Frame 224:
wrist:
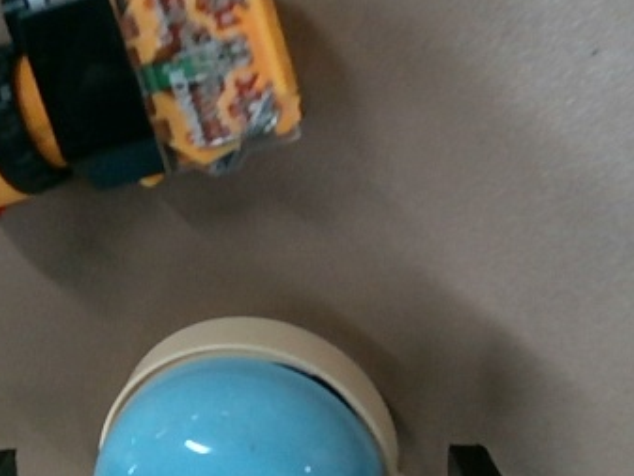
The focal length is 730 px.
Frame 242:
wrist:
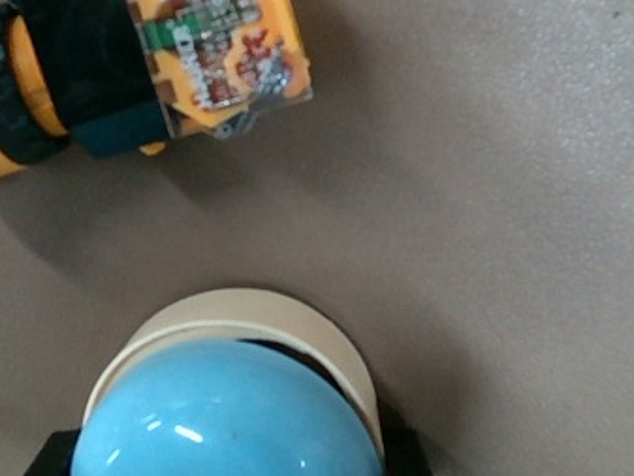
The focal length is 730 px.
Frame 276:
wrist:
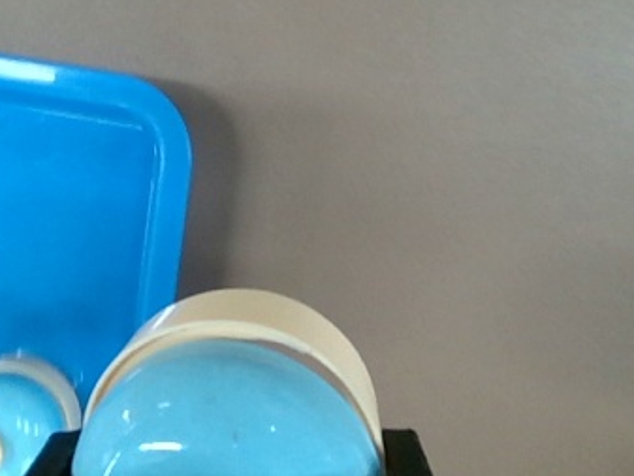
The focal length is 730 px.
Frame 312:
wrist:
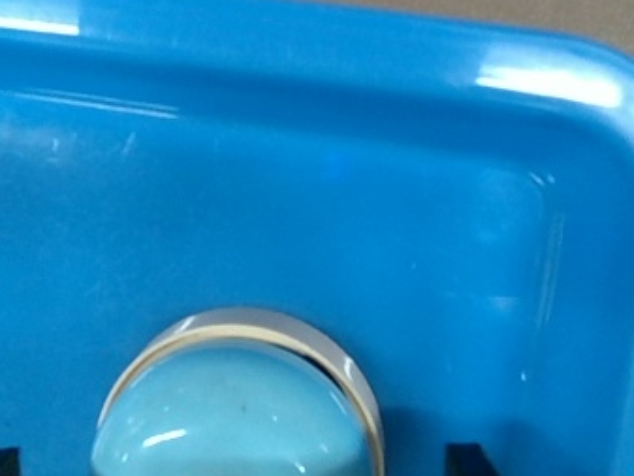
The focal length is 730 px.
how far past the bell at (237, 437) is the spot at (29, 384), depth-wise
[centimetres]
4.0 cm behind.

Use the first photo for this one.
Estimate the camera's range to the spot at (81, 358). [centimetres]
Around 16.5 cm.

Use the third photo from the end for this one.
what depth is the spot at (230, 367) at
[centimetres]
About 12.9 cm from the camera.

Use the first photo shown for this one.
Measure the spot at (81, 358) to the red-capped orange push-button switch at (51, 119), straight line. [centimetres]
Estimated: 6.8 cm.

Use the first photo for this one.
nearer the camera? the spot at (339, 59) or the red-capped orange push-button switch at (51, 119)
The closer one is the red-capped orange push-button switch at (51, 119).

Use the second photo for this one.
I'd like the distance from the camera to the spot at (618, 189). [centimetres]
Roughly 13.7 cm.

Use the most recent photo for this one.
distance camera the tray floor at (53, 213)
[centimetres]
17.0 cm.

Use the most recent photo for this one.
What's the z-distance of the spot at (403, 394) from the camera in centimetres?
I'd say 16.9 cm.

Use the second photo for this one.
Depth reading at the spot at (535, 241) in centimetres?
I'd say 14.1 cm.

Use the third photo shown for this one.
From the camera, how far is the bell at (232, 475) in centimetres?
The depth is 12.2 cm.

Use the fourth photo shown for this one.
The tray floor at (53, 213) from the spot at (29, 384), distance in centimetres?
approx 4.3 cm

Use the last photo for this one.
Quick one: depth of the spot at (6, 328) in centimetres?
Somewhere near 17.5 cm.

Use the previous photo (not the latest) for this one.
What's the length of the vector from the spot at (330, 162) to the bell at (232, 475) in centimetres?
Best guess: 23.5 cm.

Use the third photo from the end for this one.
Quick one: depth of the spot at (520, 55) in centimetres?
It's about 13.2 cm away.

